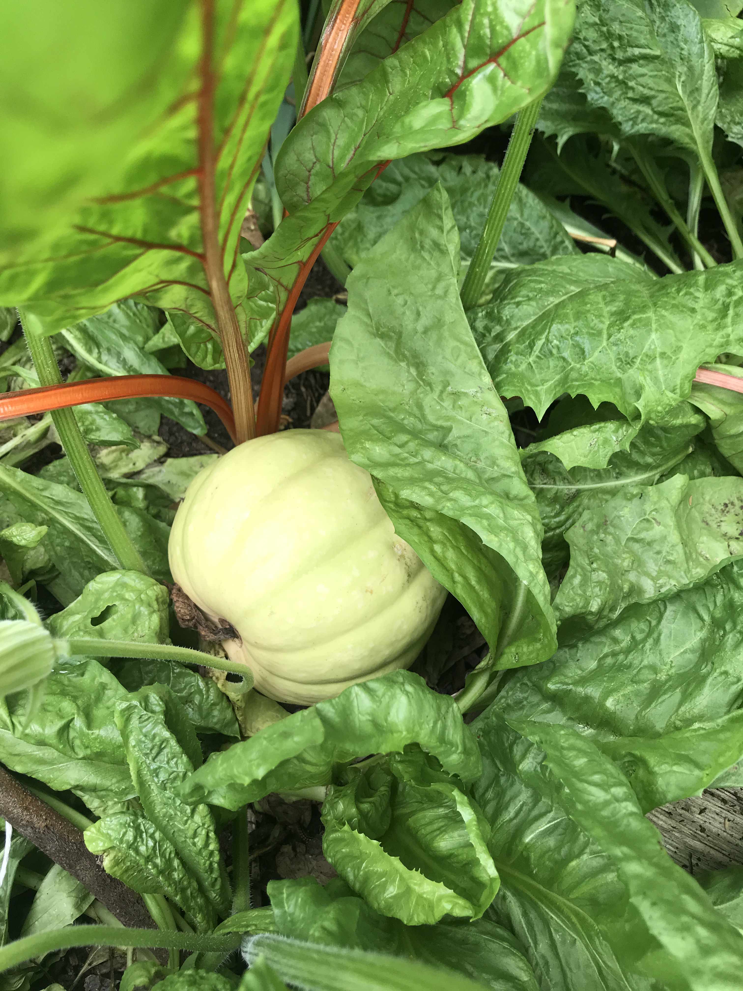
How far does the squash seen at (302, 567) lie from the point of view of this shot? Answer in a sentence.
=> The squash seen at (302, 567) is at a depth of 20.3 inches.
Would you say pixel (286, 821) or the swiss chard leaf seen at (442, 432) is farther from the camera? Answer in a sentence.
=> Of pixel (286, 821) and the swiss chard leaf seen at (442, 432), the one sitting further away is pixel (286, 821).
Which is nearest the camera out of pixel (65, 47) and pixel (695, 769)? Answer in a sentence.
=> In the comparison between pixel (65, 47) and pixel (695, 769), the closer to the camera is pixel (65, 47).
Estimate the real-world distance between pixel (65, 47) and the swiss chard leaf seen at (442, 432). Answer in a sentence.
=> The distance from pixel (65, 47) to the swiss chard leaf seen at (442, 432) is 10.0 inches.
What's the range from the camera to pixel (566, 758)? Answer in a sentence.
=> The estimated depth of pixel (566, 758) from the camera is 17.9 inches.
